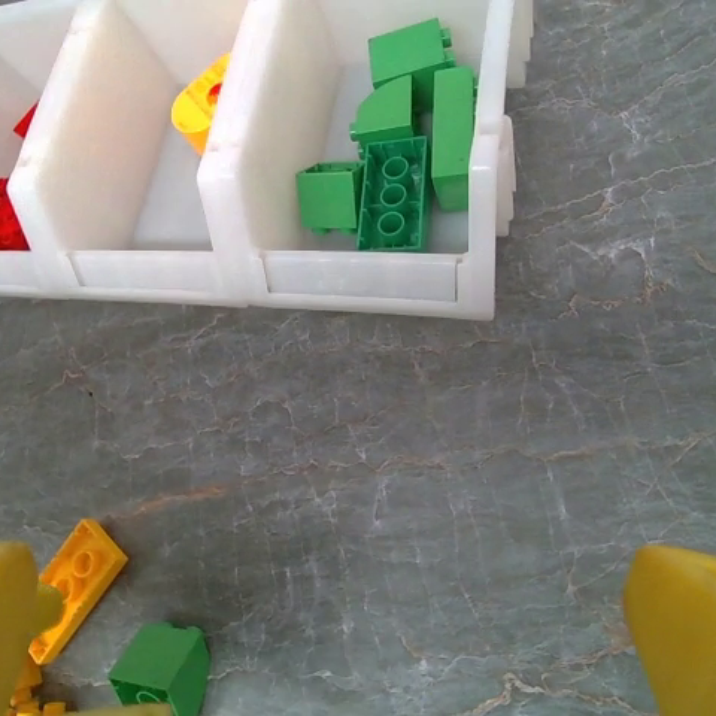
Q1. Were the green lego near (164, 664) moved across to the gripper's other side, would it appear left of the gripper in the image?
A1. no

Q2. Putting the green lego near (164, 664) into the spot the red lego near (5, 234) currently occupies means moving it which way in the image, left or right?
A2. left

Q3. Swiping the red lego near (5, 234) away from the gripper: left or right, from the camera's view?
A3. left

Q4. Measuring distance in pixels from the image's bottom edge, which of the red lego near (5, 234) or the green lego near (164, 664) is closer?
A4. the green lego

